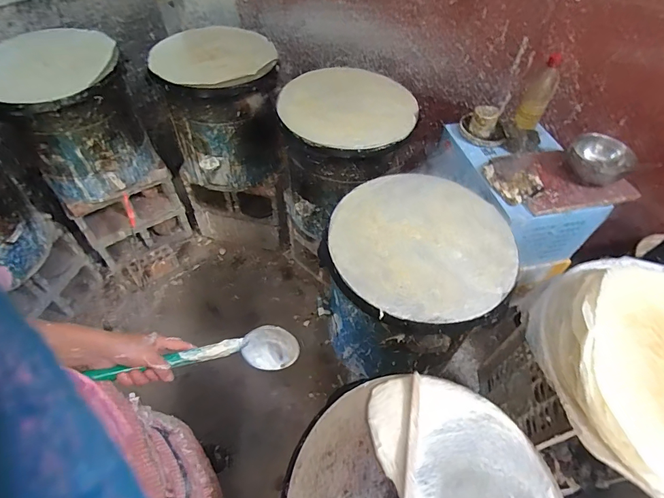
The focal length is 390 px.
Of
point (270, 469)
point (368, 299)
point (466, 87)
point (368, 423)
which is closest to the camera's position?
point (368, 423)

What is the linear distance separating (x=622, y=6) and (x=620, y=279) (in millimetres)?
932

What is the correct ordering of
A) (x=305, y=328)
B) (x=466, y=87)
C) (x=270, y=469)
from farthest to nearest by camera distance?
(x=305, y=328)
(x=466, y=87)
(x=270, y=469)

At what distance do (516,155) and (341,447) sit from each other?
893 mm

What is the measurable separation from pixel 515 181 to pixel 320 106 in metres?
0.57

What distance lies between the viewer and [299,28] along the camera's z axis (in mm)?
1537

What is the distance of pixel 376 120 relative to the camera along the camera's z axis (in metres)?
1.08

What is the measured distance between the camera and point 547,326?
735 millimetres

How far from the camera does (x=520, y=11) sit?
48.07 inches

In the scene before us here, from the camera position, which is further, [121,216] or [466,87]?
[121,216]

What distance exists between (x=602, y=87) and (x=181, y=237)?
175.6 centimetres

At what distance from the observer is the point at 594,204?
0.97m

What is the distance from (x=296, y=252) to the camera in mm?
1784

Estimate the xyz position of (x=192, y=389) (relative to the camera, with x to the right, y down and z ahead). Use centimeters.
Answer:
(-53.3, 53.8, 150.6)

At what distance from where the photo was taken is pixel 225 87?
1.17 metres

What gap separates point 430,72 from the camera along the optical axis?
1.46 m

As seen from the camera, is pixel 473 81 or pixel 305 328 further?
pixel 305 328

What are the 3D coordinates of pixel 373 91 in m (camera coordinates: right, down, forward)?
(0.122, -0.466, 1.164)

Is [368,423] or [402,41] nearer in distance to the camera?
[368,423]

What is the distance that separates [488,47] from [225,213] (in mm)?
1198

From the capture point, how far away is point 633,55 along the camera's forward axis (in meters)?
1.20

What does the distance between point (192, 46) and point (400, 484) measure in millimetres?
1312

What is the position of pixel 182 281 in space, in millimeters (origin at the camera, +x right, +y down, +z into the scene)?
(-657, 142, 1731)
